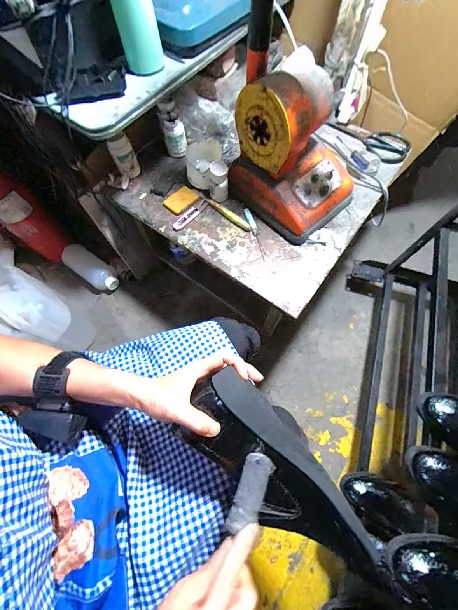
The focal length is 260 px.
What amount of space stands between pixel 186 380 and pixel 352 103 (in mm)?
776

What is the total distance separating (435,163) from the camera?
40.51 inches

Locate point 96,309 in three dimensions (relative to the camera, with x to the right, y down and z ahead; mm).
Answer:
(-462, 17, 904)

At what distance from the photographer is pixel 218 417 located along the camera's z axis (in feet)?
0.89

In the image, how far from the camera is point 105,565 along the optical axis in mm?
288

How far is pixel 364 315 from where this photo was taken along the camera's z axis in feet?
2.98

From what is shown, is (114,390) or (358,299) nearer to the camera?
(114,390)

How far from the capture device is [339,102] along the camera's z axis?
0.67 meters

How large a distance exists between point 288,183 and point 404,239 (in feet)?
2.51

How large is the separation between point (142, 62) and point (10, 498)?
2.521ft

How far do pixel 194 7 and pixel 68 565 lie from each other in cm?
85.8

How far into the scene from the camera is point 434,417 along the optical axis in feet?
1.45

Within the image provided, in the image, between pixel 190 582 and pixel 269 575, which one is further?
pixel 269 575

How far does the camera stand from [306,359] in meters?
0.85

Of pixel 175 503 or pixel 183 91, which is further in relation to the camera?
pixel 183 91

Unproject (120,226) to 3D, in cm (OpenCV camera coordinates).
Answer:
(-30.7, -22.2, 73.5)

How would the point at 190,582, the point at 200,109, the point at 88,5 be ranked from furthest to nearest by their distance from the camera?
the point at 200,109 > the point at 88,5 > the point at 190,582

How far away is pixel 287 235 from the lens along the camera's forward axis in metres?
0.56

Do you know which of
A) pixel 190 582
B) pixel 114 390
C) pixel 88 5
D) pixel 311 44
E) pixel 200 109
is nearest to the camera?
pixel 190 582

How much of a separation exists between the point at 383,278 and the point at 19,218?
1.14 meters

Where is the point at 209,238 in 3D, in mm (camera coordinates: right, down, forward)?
(-42, -146, 568)

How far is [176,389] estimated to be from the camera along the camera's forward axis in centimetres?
28.8

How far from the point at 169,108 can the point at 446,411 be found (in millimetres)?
830
